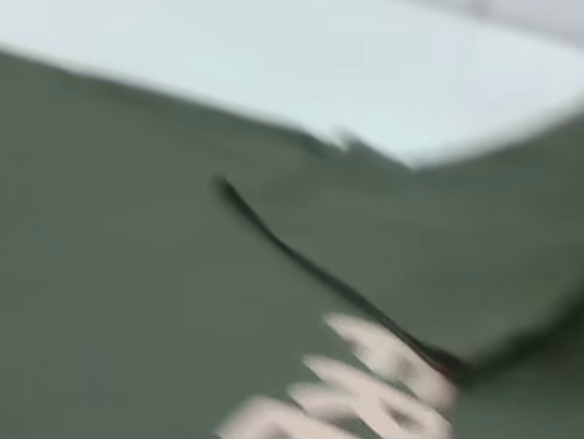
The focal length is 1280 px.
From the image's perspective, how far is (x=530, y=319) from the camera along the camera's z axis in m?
0.503

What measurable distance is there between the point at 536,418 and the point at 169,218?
17.8 centimetres

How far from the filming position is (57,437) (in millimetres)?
390

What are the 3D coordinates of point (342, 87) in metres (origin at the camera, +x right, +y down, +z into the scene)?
(0.030, -0.080, 0.787)

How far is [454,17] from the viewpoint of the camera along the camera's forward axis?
0.982 m

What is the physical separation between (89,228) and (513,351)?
17.6cm

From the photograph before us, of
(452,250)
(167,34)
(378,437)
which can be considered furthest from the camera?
(167,34)

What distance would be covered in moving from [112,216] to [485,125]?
0.962ft

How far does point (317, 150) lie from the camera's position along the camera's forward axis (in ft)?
2.102

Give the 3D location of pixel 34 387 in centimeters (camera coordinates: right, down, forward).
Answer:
(-8.4, 5.5, 41.4)

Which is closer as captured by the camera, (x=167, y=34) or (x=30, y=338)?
(x=30, y=338)

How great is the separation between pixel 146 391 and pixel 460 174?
0.250 meters

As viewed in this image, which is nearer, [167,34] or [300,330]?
[300,330]

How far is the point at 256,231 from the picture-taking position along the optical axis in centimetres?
55.4

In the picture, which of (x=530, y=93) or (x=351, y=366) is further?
(x=530, y=93)

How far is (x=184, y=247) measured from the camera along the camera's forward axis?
1.729ft

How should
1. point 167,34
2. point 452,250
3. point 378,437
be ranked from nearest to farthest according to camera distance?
point 378,437 < point 452,250 < point 167,34

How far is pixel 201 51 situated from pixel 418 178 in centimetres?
22.8

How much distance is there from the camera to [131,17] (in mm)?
844

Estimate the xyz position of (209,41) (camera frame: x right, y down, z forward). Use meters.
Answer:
(-0.053, -0.115, 0.829)

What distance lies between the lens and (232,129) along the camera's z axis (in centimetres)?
64.3

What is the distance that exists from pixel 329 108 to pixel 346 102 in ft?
0.069

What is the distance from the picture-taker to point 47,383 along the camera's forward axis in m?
0.418
